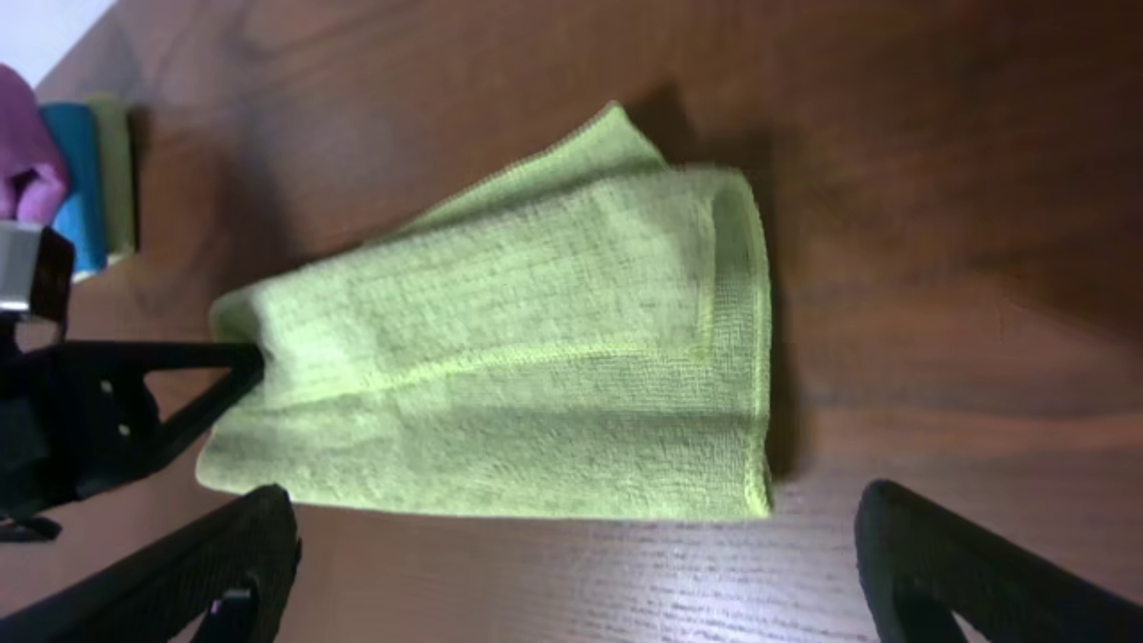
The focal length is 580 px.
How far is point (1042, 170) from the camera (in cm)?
13.3
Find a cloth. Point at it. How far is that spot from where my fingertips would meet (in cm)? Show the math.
Where the fingertips would meet: at (564, 532), depth ~ 9.5 cm
Cloth: at (518, 356), depth ~ 20.6 cm
Ahead = object depth - fingertip depth = 20.6 - 9.5 = 11.1 cm
Right of the fingertips ~ -1.7 cm
Down from the fingertips ~ -2.2 cm
Straight-line distance = sqrt(ahead**2 + right**2 + down**2) = sqrt(11.1**2 + (-1.7)**2 + (-2.2)**2) = 11.4 cm
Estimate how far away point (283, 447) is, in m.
0.277
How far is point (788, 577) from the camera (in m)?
0.166
